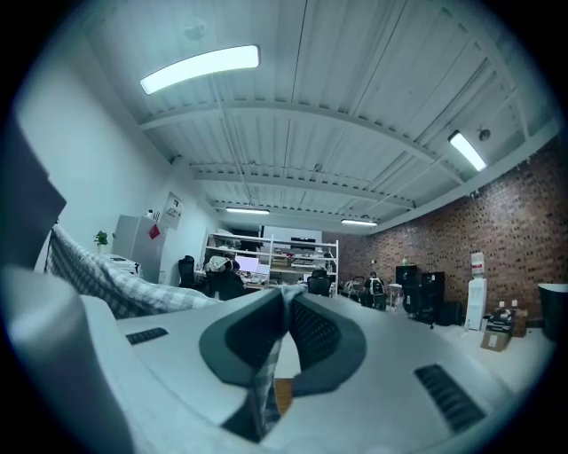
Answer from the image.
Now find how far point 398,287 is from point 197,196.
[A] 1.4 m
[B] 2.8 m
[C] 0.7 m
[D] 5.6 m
[D]
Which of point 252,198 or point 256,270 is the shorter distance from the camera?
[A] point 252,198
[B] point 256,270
[B]
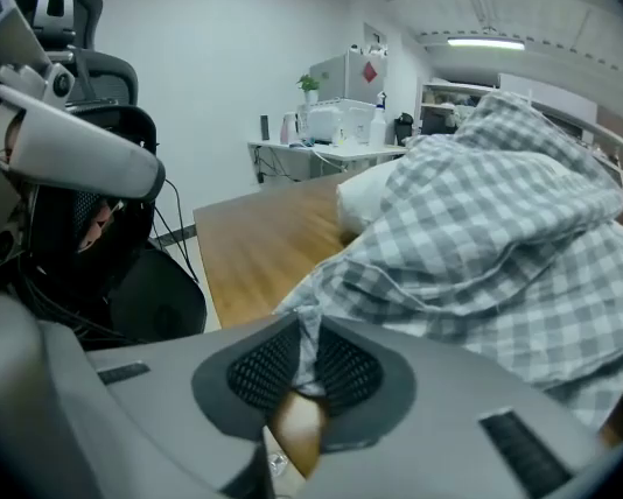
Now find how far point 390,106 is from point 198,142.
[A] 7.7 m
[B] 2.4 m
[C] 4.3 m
[B]
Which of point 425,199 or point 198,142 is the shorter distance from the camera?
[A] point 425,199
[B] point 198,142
[A]
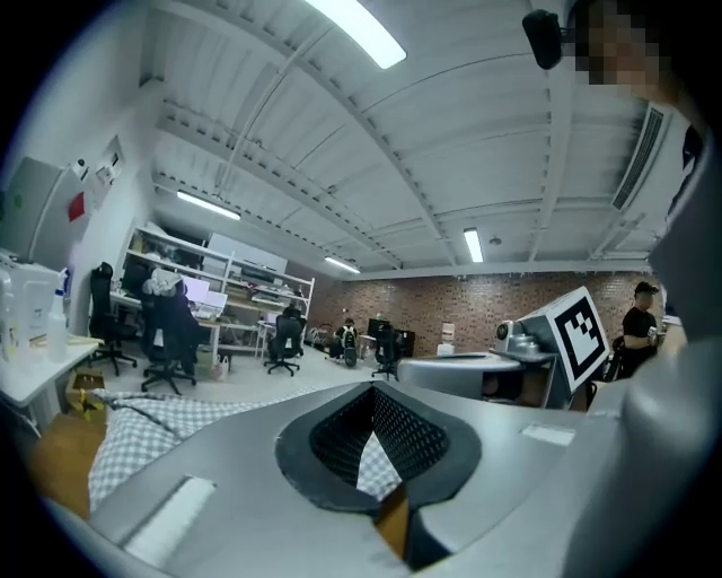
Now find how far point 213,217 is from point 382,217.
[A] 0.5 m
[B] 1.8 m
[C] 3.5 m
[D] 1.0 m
[C]
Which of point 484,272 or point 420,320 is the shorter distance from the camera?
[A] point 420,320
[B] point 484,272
[B]
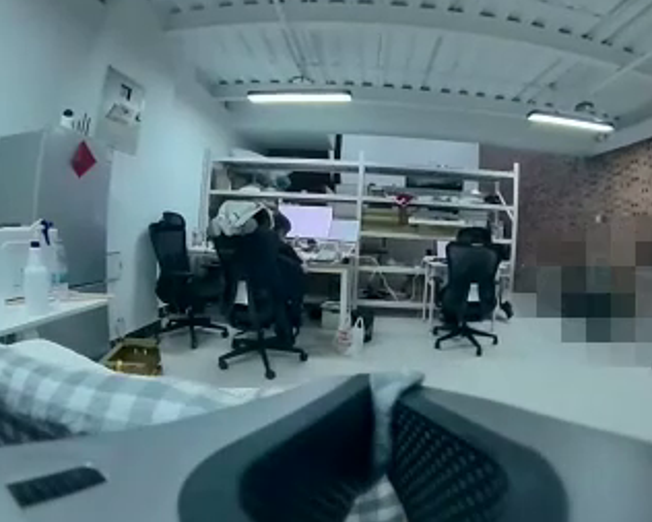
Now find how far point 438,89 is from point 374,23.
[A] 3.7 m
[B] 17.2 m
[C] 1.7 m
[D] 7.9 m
[C]
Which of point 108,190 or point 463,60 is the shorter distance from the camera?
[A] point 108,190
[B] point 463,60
[A]
